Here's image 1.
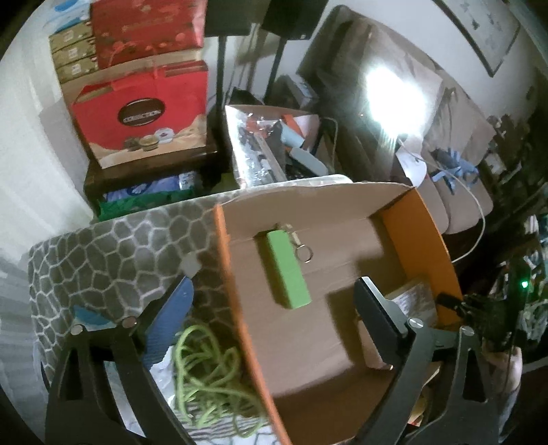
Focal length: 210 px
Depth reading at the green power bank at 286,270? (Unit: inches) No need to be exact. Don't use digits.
ten inches
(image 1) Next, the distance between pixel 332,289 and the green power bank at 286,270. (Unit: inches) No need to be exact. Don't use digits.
three inches
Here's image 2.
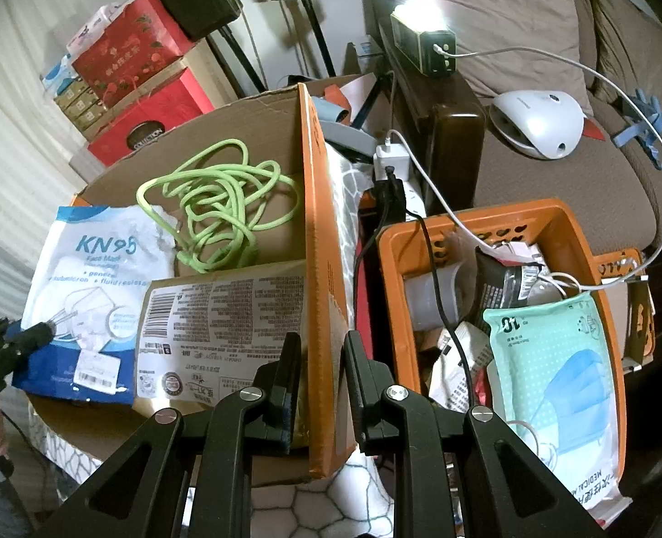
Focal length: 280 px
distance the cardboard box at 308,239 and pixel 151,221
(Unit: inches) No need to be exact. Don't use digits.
nine inches
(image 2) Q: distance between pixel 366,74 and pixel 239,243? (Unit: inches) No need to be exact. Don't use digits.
twenty-five inches
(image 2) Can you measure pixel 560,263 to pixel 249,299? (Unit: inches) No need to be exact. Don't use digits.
fourteen inches
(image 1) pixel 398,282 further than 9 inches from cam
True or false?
true
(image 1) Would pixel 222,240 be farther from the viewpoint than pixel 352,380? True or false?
false
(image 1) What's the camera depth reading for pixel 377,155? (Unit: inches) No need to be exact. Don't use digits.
twenty inches
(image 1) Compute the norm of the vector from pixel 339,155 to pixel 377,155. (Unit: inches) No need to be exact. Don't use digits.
six inches
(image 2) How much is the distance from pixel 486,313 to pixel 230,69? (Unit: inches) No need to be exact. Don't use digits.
forty inches
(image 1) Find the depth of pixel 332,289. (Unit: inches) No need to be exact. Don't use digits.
eleven inches
